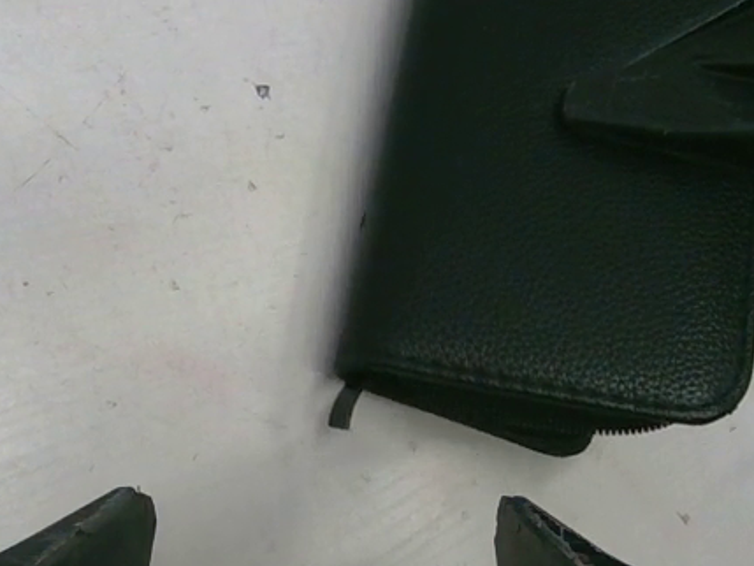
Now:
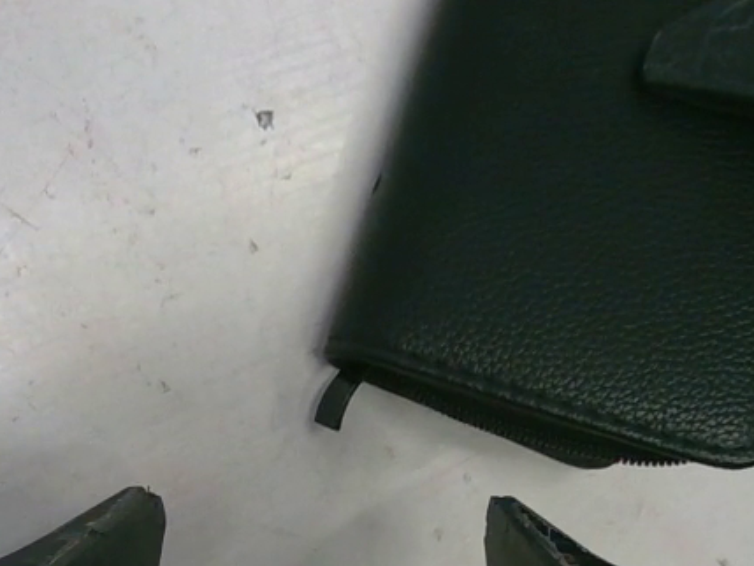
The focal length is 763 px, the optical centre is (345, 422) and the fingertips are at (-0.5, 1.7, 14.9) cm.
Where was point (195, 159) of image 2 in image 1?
[206, 113]
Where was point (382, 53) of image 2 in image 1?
[358, 54]
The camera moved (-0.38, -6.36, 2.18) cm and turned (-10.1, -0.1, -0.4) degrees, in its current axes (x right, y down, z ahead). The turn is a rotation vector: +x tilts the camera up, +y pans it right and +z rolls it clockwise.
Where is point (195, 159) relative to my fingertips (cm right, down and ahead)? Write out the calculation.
In image 1: (206, 113)
Lens distortion: small
Without the rotation = (206, 113) rotated by (10.1, 0.1, 0.4) degrees = (197, -58)
Disparity in y = -58 − 159 = -217 px
Pixels from centre = -58 − 422 = -480 px
Depth = (focal length × move down − pixels from centre × move ahead) / disparity = (763 × (-6.36) − (-480) × 2.18) / (-217) = (-4852.68 − (-1046.4)) / (-217) = -3806.28 / (-217) = 17.5 cm
Right of the camera = (x − centre x) × depth / focal length = (195 − 345) × 17.5 / 763 = -3.4 cm
Down from the camera = (y − centre y) × depth / focal length = (159 − 422) × 17.5 / 763 = -6.0 cm
From the fingertips = (right, down, depth) − fingertips = (-3.4, -6.0, 17.5) − (-0.5, 1.7, 14.9) = (-2.9, -7.7, 2.6) cm
If I closed now, would that point be between the fingertips? no
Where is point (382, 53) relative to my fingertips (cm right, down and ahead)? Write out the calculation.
In image 1: (358, 54)
Lens distortion: small
Without the rotation = (358, 54) rotated by (10.1, 0.1, 0.4) degrees = (364, -129)
Disparity in y = -129 − 53 = -182 px
Pixels from centre = -129 − 422 = -551 px
Depth = (focal length × move down − pixels from centre × move ahead) / disparity = (763 × (-6.36) − (-551) × 2.18) / (-182) = (-4852.68 − (-1201.18)) / (-182) = -3651.5 / (-182) = 20.1 cm
Right of the camera = (x − centre x) × depth / focal length = (382 − 345) × 20.1 / 763 = 1.0 cm
Down from the camera = (y − centre y) × depth / focal length = (53 − 422) × 20.1 / 763 = -9.7 cm
From the fingertips = (right, down, depth) − fingertips = (1.0, -9.7, 20.1) − (-0.5, 1.7, 14.9) = (1.5, -11.4, 5.2) cm
If I closed now, would that point be between the fingertips? no
